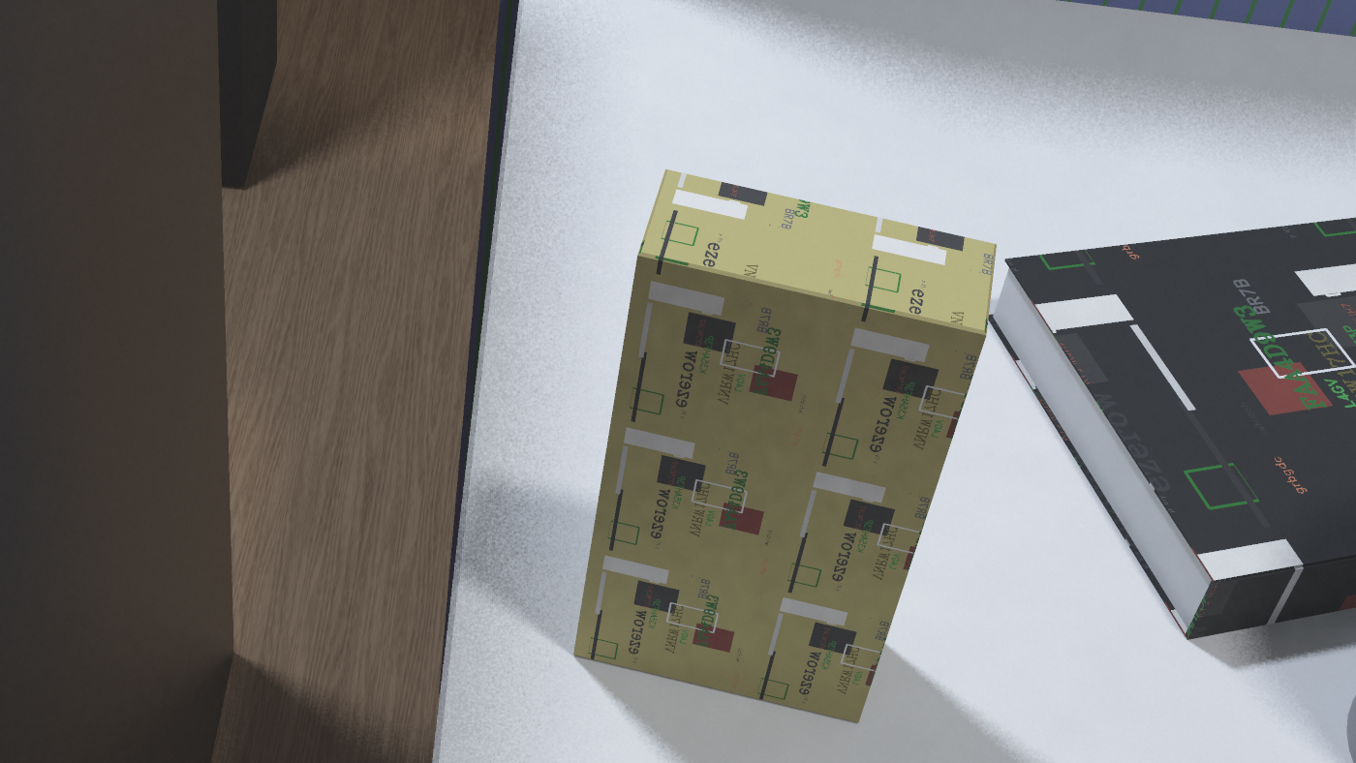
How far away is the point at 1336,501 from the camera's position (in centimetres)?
70.9

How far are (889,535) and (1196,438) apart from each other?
0.613ft

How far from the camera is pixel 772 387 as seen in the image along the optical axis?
556 millimetres

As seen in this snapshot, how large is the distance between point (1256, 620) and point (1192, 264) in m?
0.163

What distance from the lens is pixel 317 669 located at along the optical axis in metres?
1.375

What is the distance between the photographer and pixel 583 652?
64.9cm

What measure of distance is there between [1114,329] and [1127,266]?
0.041m

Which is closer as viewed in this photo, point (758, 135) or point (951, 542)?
point (951, 542)

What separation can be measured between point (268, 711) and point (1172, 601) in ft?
2.614

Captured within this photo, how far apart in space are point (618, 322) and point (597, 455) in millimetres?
72

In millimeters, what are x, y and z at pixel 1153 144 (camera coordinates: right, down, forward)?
(216, -108, 908)

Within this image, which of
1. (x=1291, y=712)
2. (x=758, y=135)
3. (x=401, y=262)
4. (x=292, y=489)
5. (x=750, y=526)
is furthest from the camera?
(x=401, y=262)

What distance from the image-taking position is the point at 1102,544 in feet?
2.366

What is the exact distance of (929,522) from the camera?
0.717 meters

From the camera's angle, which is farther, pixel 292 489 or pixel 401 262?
pixel 401 262

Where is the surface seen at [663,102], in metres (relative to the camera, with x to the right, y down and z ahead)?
(-0.006, -0.123, 0.880)

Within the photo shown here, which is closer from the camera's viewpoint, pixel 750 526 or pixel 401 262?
pixel 750 526

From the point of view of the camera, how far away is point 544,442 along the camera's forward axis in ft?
2.362

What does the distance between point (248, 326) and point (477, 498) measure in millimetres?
958

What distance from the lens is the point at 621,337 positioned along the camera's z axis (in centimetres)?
76.6

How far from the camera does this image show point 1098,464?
739 millimetres

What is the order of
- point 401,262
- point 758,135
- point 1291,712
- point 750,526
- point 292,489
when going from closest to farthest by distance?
point 750,526 < point 1291,712 < point 758,135 < point 292,489 < point 401,262

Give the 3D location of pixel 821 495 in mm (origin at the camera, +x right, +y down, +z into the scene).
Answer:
(42, 33, 581)
